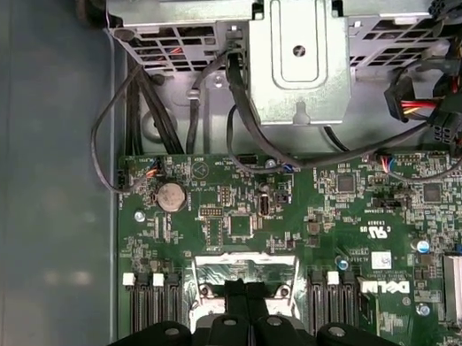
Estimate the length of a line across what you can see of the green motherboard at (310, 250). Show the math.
Real size: about 22.8 cm
Opposite edges: (118, 238), (445, 260)
Apparent size = sqrt((445 - 118)^2 + (260 - 238)^2) = 328 px
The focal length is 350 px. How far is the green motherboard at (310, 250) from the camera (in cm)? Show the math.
Depth = focal length * real size / apparent size = 350 * 22.8 / 328 = 24.3 cm
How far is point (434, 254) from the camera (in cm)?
23.7
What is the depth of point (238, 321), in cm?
10.7
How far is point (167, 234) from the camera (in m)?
0.251
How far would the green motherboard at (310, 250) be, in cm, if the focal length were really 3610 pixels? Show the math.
Depth = focal length * real size / apparent size = 3610 * 22.8 / 328 = 250.9 cm
